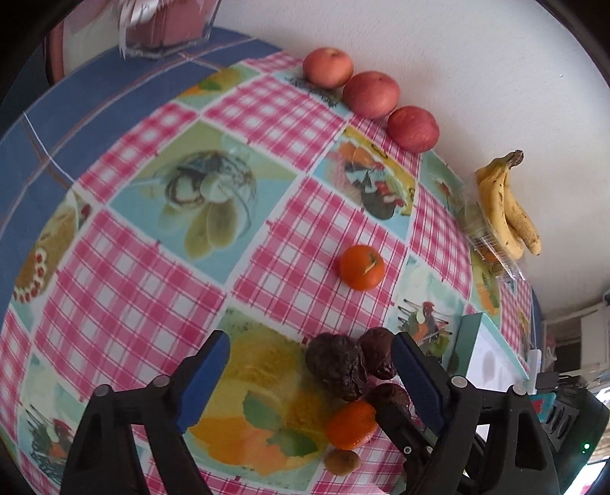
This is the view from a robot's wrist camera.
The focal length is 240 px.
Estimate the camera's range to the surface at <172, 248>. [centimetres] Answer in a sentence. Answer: The scene depth at the surface at <172, 248> is 13.5 centimeters.
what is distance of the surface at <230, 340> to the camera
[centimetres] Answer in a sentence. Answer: The z-distance from the camera to the surface at <230, 340> is 13.6 centimeters.
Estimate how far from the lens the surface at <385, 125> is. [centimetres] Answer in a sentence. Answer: The camera sees the surface at <385, 125> at a depth of 28.9 centimeters.
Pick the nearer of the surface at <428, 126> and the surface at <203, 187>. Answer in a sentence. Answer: From the camera's viewpoint, the closer of the surface at <428, 126> and the surface at <203, 187> is the surface at <203, 187>.
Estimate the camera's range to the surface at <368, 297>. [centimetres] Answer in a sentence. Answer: The distance from the camera to the surface at <368, 297> comes out to 18.6 centimeters.
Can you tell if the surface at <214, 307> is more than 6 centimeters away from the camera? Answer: Yes
